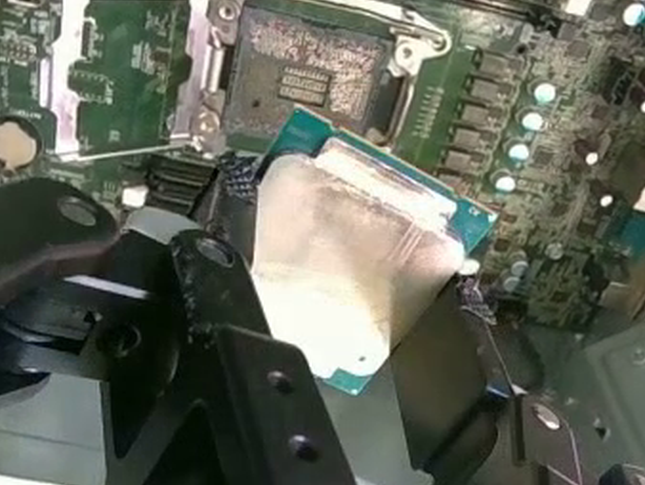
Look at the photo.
Is distance camera to point (644, 409) smaller than 0.7 metres? Answer in JSON.
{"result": true}
At what distance from the camera does point (373, 216) appear, in m? Answer in JSON.
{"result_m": 0.142}
Point (565, 117) vs point (60, 249): is the first one farther from the camera? Answer in JSON.
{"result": true}
how far between point (565, 117) and point (527, 119)
Use m. Answer in JSON.
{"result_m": 0.019}
Point (455, 298): less than 0.3 metres from camera? Answer in JSON.
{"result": true}
